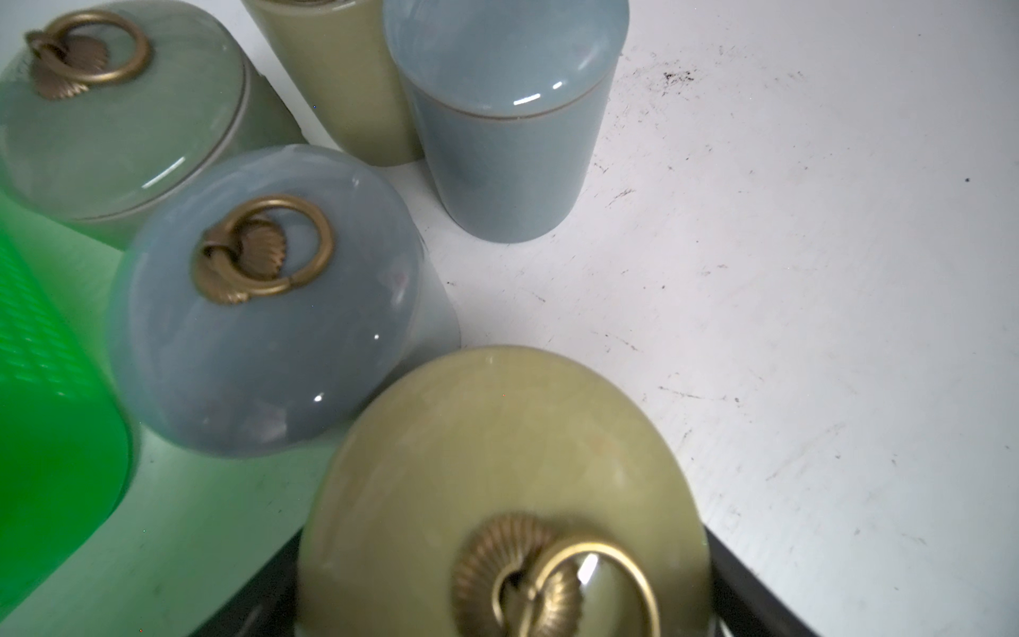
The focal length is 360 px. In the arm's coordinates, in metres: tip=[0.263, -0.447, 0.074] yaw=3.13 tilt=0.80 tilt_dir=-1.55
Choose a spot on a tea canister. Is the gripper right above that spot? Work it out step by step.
Tea canister: at (281, 303)
Going straight down, the gripper lands at: (503, 513)
Error right in the image ≈ -0.048 m
Error up in the image ≈ 0.043 m
Image right, in the arm's axes = (cos(yaw), sin(yaw)) = (cos(3.13), sin(3.13)) = (-1.000, 0.012)
Image up, in the arm's axes = (-sin(yaw), cos(yaw)) = (-0.012, -1.000)
Move = error right × image right + error up × image up = -0.048 × (-1.000, 0.012) + 0.043 × (-0.012, -1.000) = (0.047, -0.044) m
Goal = tip + move = (0.263, -0.447) + (0.047, -0.044) = (0.310, -0.491) m
Length of the move = √(0.047² + (-0.044)²) = 0.064 m
Lined up (within 0.02 m)? 0.064 ≥ 0.02, so no
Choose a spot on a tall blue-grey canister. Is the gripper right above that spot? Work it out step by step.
Tall blue-grey canister: at (507, 69)
Going straight down, the gripper lands at: (503, 513)
Error right in the image ≈ 0.003 m
Error up in the image ≈ 0.111 m
Image right, in the arm's axes = (cos(yaw), sin(yaw)) = (cos(3.13), sin(3.13)) = (-1.000, 0.012)
Image up, in the arm's axes = (-sin(yaw), cos(yaw)) = (-0.012, -1.000)
Move = error right × image right + error up × image up = 0.003 × (-1.000, 0.012) + 0.111 × (-0.012, -1.000) = (-0.004, -0.111) m
Goal = tip + move = (0.263, -0.447) + (-0.004, -0.111) = (0.259, -0.558) m
Length of the move = √((-0.004)² + (-0.111)²) = 0.111 m
Lined up (within 0.02 m)? 0.111 ≥ 0.02, so no
